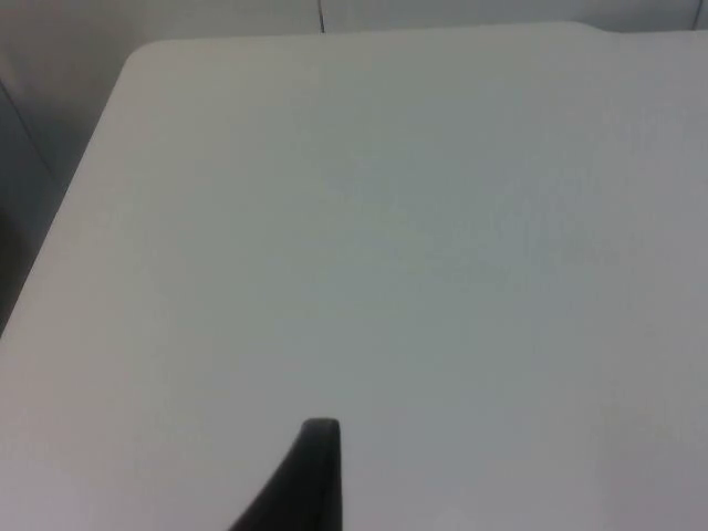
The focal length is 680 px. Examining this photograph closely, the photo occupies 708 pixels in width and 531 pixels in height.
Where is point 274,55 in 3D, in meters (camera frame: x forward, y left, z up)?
(0.717, 0.088, 0.233)

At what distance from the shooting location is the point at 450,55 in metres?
0.696

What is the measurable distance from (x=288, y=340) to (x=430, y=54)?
0.374 meters

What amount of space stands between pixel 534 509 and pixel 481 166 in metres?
0.298

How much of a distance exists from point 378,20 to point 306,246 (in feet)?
1.051

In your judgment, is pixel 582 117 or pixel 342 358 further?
pixel 582 117

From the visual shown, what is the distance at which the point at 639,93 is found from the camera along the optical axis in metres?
0.634

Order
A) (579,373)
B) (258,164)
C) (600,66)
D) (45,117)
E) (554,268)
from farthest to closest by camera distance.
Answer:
(45,117) → (600,66) → (258,164) → (554,268) → (579,373)

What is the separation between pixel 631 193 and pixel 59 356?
45.2 centimetres

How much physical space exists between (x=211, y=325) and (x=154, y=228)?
11.9cm

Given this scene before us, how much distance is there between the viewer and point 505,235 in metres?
0.529

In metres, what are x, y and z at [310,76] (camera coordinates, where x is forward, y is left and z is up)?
(0.688, 0.049, 0.203)

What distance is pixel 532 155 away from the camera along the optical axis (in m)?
0.588

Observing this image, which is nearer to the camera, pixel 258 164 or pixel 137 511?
pixel 137 511

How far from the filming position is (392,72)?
684mm

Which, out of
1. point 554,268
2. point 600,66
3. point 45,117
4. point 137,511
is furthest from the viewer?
point 45,117

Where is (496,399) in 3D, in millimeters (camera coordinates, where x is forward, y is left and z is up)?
(437, -89, -79)

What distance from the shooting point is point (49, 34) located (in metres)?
0.745

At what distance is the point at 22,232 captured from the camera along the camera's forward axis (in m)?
0.943

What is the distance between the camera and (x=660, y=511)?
38.6 cm

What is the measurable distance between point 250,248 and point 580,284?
0.251 m

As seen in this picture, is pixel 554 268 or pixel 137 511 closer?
pixel 137 511

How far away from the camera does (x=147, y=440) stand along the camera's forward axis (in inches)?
16.98
